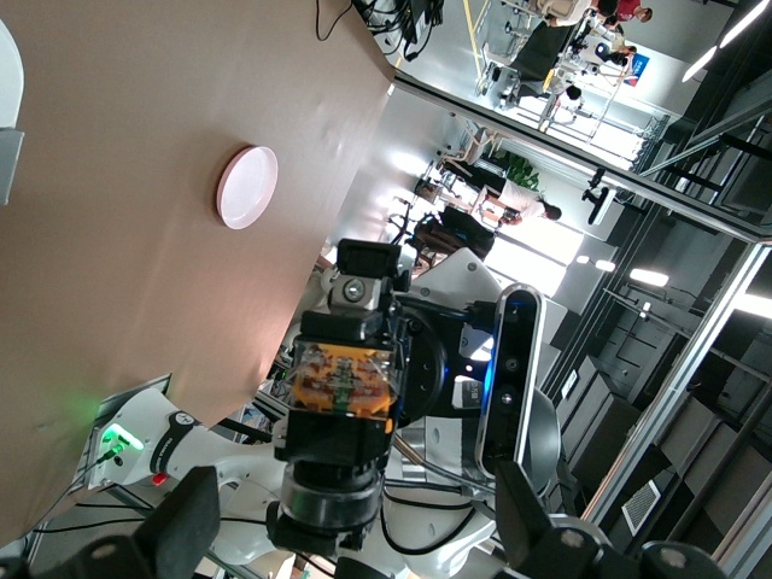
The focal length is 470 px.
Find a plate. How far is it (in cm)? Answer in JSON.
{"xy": [247, 181], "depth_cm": 96.0}
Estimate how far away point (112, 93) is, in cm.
59.9
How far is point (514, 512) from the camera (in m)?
0.124
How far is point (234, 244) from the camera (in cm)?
104.4
